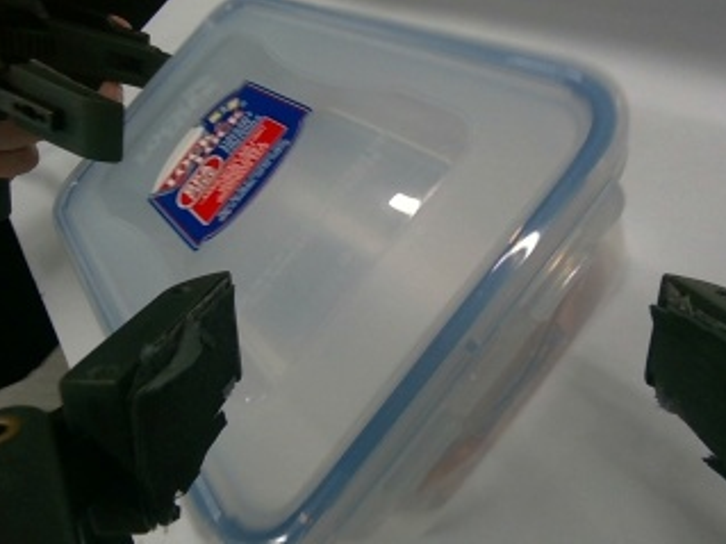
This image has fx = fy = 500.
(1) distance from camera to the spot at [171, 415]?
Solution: 7.2 centimetres
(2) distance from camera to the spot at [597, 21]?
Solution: 19.4 centimetres
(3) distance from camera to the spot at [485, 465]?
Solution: 14.7 centimetres
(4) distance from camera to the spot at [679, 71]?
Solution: 16.6 centimetres
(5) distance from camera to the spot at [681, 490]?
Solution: 11.8 centimetres
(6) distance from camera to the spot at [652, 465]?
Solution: 12.3 centimetres
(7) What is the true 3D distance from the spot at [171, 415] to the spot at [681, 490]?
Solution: 12.2 centimetres
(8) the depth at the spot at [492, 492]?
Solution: 14.2 centimetres
